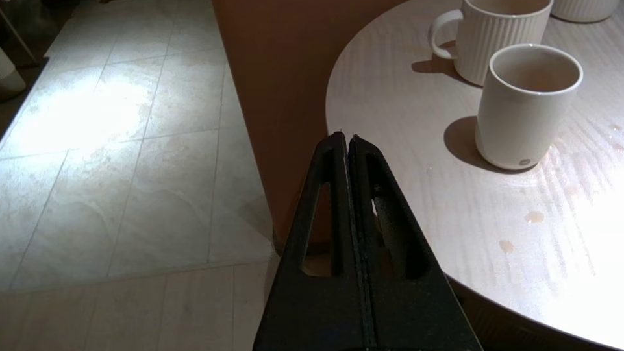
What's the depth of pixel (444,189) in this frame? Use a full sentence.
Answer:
In camera coordinates, pixel (444,189) has a depth of 434 mm.
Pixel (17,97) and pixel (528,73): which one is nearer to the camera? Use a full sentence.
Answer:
Of pixel (17,97) and pixel (528,73), the lower depth value goes to pixel (528,73).
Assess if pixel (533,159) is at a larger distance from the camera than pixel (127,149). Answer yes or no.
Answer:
No.
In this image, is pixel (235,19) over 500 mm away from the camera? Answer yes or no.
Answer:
Yes.
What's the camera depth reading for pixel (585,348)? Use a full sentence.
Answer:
Pixel (585,348) lies at roughly 319 mm from the camera.
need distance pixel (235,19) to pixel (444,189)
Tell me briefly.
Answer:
Straight-line distance, pixel (235,19) to pixel (444,189): 501 mm.
